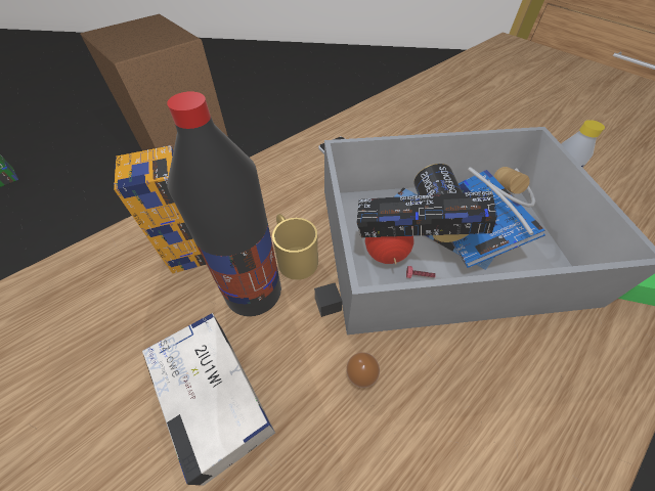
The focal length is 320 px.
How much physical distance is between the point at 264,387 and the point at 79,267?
14.88 inches

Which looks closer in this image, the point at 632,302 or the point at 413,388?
the point at 413,388

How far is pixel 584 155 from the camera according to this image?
546mm

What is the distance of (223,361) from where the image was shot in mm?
387

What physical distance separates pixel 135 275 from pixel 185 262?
0.088 metres

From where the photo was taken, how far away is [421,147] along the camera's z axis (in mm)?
577

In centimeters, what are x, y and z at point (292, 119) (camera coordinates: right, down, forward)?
(-21.3, -76.4, 195.1)

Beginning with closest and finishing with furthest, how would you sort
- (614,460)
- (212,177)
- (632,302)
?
1. (212,177)
2. (614,460)
3. (632,302)

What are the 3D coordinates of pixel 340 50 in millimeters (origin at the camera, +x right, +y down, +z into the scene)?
(101, -1540, 2551)

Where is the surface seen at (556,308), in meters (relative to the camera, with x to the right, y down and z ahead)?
(0.338, 0.093, 0.477)

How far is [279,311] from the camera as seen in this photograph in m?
0.488

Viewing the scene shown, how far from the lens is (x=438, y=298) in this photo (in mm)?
405

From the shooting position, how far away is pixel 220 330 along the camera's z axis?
1.345ft

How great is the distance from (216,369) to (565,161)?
617mm

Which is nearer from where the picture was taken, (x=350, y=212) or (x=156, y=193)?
(x=156, y=193)

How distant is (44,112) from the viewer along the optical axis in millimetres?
1983

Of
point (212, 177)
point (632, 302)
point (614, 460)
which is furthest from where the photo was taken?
point (632, 302)

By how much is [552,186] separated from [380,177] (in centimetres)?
29.9

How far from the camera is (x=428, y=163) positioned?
0.607 meters

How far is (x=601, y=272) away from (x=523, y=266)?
0.138 meters

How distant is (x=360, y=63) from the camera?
2410 mm

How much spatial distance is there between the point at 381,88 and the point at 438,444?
2234 mm
